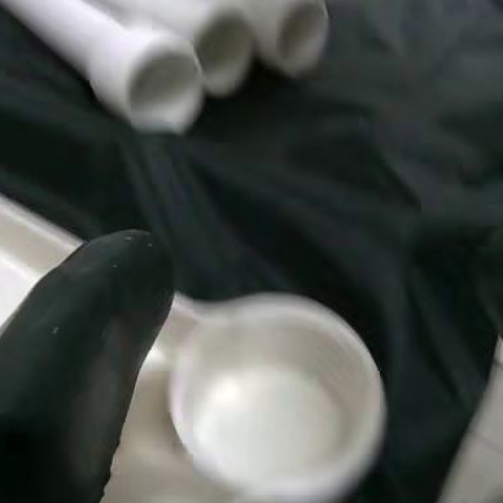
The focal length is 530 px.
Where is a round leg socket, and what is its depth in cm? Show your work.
Pixel: (276, 412)
Opposite edges: (192, 458), (367, 351)
Size in pixels = √((367 - 192)² + (458 - 351)²) = 205 px
Actual size ≈ 5.9 cm
Distance = focal length · actual size / size in pixels = 530 · 5.9 / 205 = 15.3 cm
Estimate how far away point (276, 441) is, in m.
0.158
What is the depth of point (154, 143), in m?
0.270
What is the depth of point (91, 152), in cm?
26.2
